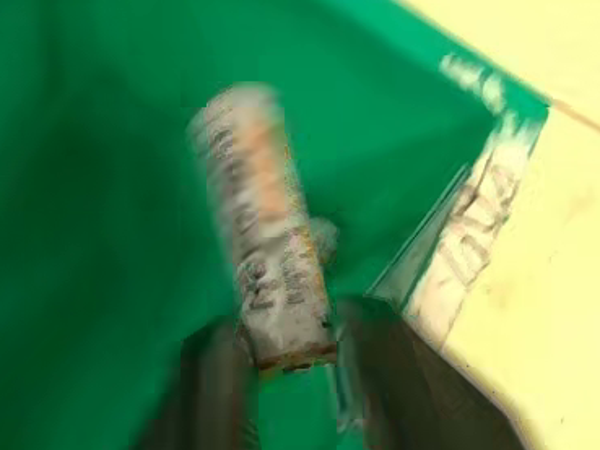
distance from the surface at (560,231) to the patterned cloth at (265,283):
Can't see any patterned cloth.
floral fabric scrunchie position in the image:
Floral fabric scrunchie not visible.
